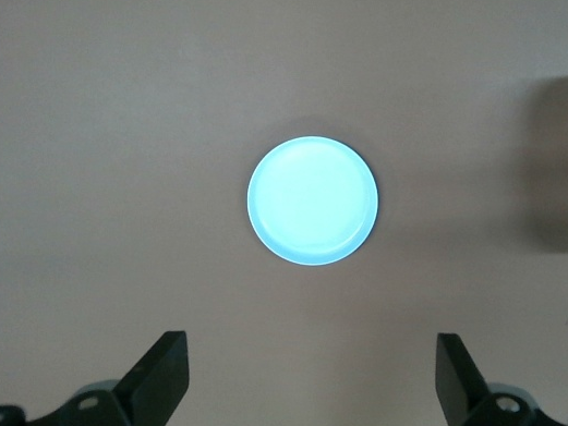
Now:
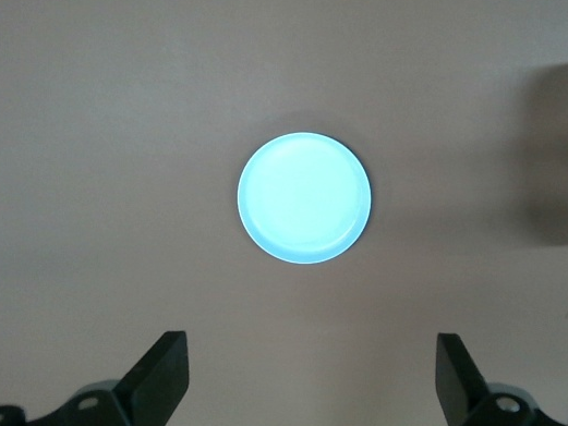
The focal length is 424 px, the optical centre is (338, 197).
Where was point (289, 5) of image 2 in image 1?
[303, 14]
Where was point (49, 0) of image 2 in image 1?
[71, 4]
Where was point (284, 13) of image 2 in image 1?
[297, 21]
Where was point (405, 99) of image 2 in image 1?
[412, 107]
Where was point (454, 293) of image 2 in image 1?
[457, 298]
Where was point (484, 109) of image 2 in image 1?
[489, 118]
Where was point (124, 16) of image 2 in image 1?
[143, 21]
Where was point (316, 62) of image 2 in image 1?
[328, 69]
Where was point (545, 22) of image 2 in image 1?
[549, 36]
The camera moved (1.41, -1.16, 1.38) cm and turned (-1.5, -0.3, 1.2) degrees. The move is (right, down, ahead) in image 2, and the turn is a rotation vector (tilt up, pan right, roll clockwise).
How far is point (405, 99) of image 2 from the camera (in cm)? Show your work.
In image 1: (412, 107)
Lens distortion: small
Corrected for the turn = (412, 107) rotated by (1.5, 0.3, -1.2) degrees = (413, 94)
Shift in x = 413 - 405 = 8 px, too small to triangulate
Depth ~ 58.2 cm
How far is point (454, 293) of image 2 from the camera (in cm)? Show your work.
In image 1: (457, 298)
Lens distortion: small
Corrected for the turn = (457, 298) rotated by (1.5, 0.3, -1.2) degrees = (461, 284)
Shift in y = 284 - 293 = -9 px, too small to triangulate
Depth ~ 63.2 cm
